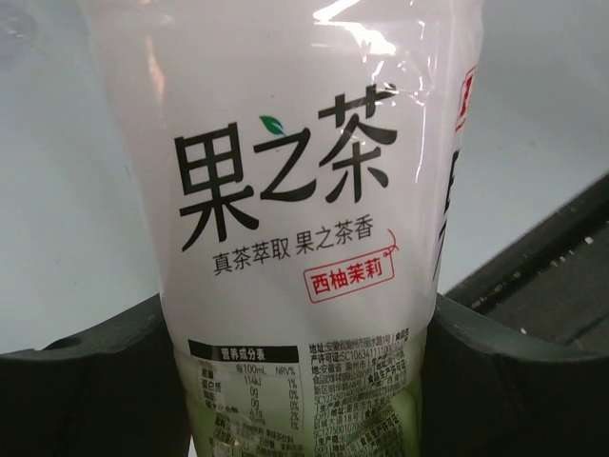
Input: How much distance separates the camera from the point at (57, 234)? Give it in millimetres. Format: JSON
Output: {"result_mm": 346}
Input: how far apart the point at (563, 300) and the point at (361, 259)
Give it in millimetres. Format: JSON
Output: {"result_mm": 306}
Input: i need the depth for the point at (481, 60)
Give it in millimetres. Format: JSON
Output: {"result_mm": 297}
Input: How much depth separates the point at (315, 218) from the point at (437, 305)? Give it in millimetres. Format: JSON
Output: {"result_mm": 32}
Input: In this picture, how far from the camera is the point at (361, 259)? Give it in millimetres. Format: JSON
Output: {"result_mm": 74}
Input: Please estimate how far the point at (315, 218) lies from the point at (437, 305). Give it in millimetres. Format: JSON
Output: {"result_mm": 52}
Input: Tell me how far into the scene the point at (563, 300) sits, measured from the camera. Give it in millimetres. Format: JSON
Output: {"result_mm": 301}
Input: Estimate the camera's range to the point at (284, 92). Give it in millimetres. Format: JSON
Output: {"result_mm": 65}
